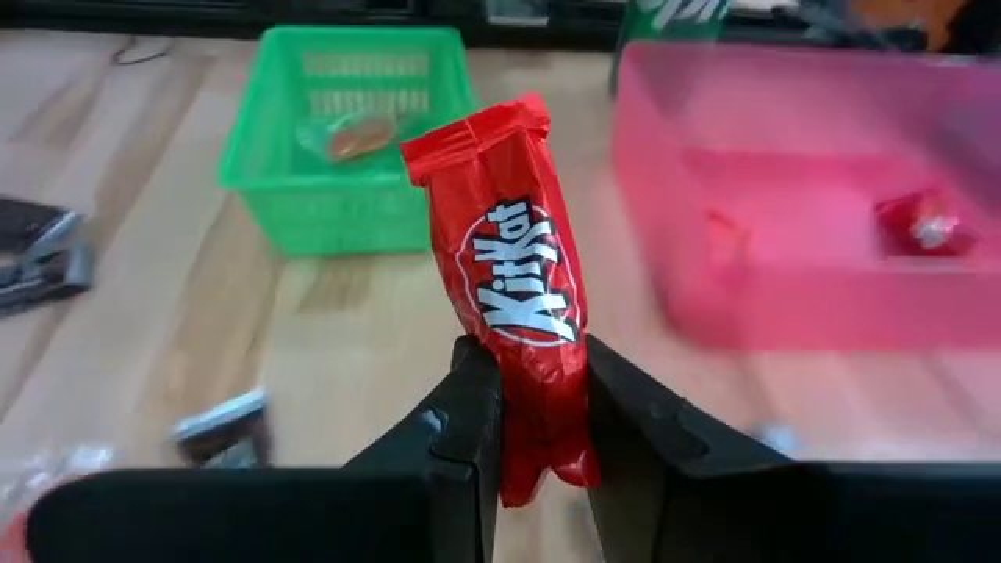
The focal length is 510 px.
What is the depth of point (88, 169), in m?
0.286
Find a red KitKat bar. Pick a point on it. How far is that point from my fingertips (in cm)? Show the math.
Where the fingertips would meet: pixel (546, 364), depth ≈ 10.9 cm
Red KitKat bar: pixel (509, 235), depth ≈ 9.4 cm
Ahead = object depth - fingertip depth = 9.4 - 10.9 = -1.5 cm
Right of the fingertips ≈ -0.8 cm
Down from the fingertips ≈ -2.6 cm
Straight-line distance = sqrt(ahead^2 + right^2 + down^2) = sqrt((-1.5)^2 + (-0.8)^2 + (-2.6)^2) = 3.1 cm
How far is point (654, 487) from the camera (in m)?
0.065
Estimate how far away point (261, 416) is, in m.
0.192
